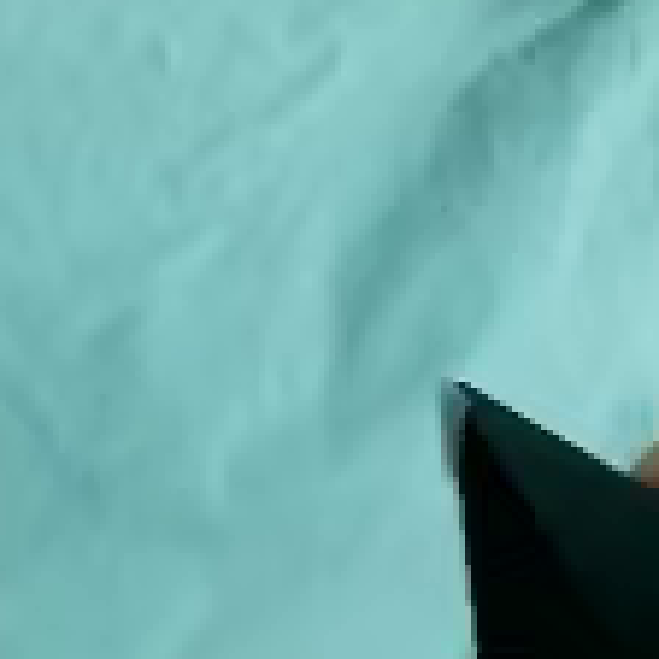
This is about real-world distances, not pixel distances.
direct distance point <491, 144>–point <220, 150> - 11.2 cm
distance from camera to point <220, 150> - 37.3 cm
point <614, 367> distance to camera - 53.7 cm
